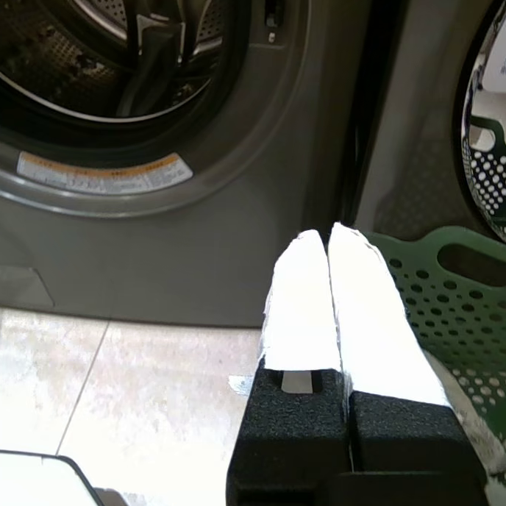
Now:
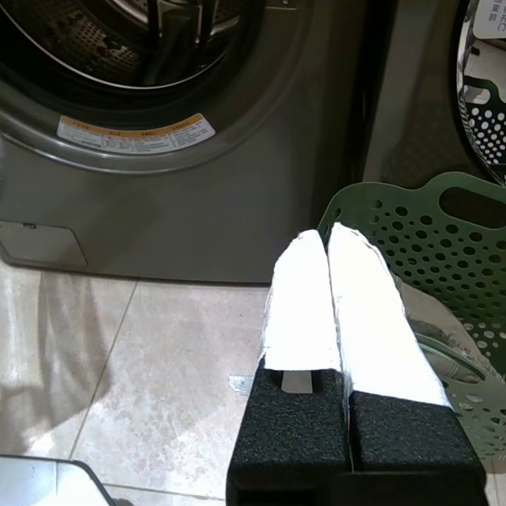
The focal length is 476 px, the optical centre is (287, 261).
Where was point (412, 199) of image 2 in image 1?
[407, 252]
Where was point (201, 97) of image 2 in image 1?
[178, 137]
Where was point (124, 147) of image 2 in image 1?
[92, 186]
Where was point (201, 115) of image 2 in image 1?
[178, 155]
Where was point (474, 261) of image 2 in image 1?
[473, 318]
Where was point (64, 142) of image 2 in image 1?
[23, 179]
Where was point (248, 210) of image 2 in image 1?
[228, 255]
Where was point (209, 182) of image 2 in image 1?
[186, 227]
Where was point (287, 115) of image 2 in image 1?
[273, 160]
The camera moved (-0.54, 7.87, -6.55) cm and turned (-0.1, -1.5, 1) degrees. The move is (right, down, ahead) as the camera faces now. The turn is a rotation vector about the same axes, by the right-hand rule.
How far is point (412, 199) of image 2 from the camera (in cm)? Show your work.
Same point in image 1: (407, 252)
Lens distortion: small
Corrected for the turn = (407, 252) rotated by (0.1, 1.5, -1) degrees = (420, 249)
Parallax in y = 249 - 199 = 50 px
Pixels from centre = 249 - 261 = -12 px
Depth = (focal length * move down - pixels from centre * move ahead) / parallax = (476 * 7.87 - (-12) * (-6.55)) / 50 = (3746.12 - 78.6) / 50 = 3667.52 / 50 = 73.4 cm
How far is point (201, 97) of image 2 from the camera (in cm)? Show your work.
Same point in image 1: (178, 137)
Lens distortion: small
Corrected for the turn = (178, 137) rotated by (0.1, 1.5, -1) degrees = (189, 139)
Parallax in y = 139 - 97 = 42 px
Pixels from centre = 139 - 261 = -122 px
Depth = (focal length * move down - pixels from centre * move ahead) / parallax = (476 * 7.87 - (-122) * (-6.55)) / 42 = (3746.12 - 799.1) / 42 = 2947.02 / 42 = 70.2 cm
